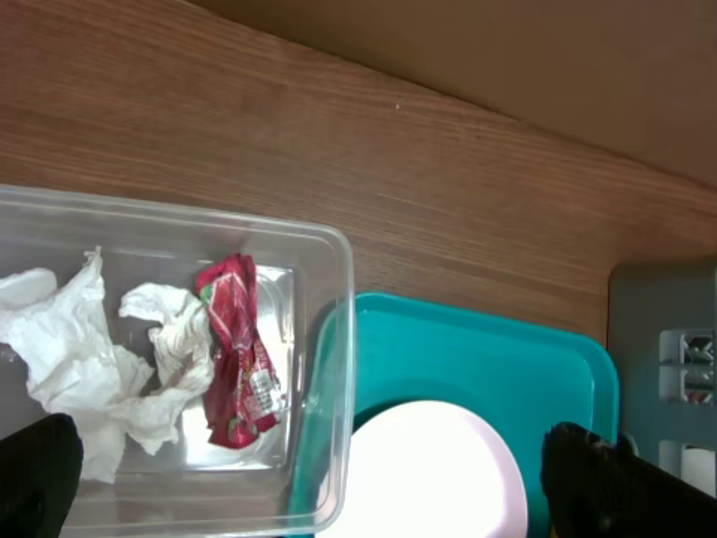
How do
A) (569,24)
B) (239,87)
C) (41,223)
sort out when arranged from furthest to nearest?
(239,87) > (569,24) > (41,223)

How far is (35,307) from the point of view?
0.953 feet

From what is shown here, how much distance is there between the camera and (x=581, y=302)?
20.22 inches

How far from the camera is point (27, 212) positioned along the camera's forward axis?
0.892 ft

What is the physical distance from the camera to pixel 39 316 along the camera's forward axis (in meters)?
0.289

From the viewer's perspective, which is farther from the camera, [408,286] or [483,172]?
[483,172]

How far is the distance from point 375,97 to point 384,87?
0.052ft

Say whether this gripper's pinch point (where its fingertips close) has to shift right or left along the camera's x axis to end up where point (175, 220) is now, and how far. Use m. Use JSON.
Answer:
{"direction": "left", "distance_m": 0.102}

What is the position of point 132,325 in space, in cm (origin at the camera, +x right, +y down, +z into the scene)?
(-16.3, 4.0, 33.5)

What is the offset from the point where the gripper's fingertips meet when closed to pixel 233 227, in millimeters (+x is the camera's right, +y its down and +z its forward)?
(-68, -60, 203)

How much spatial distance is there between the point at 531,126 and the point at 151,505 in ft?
1.628

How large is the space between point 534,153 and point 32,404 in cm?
50.7

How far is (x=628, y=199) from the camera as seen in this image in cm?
56.0

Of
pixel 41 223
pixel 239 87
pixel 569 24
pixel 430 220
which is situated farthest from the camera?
pixel 430 220

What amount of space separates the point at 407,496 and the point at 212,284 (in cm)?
23.8

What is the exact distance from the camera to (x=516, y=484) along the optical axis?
1.420 feet

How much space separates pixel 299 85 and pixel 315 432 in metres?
0.301

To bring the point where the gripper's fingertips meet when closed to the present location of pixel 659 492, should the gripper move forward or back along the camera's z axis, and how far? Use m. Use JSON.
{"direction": "back", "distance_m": 0.025}

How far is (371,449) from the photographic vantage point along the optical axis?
401mm

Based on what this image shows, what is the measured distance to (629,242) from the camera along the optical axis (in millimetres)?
551

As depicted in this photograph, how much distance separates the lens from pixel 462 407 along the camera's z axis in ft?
1.457

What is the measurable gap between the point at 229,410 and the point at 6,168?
247 millimetres

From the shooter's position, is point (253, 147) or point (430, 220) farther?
point (430, 220)

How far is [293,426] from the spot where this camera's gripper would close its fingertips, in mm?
305

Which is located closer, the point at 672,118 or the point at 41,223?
the point at 41,223

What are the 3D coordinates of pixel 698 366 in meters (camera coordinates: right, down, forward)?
(0.286, 0.083, 0.434)

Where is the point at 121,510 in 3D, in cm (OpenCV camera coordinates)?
(-16.3, 16.6, 31.7)
